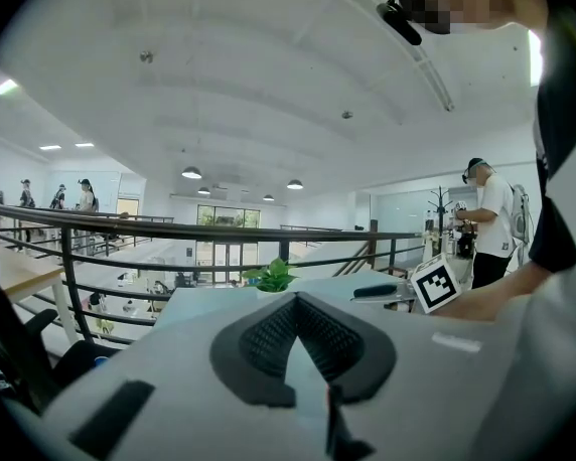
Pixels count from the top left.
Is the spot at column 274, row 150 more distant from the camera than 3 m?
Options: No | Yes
Yes
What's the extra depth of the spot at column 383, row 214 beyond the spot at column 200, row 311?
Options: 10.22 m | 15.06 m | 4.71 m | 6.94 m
4.71 m
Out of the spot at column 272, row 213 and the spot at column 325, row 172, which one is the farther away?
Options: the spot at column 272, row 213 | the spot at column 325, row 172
the spot at column 272, row 213
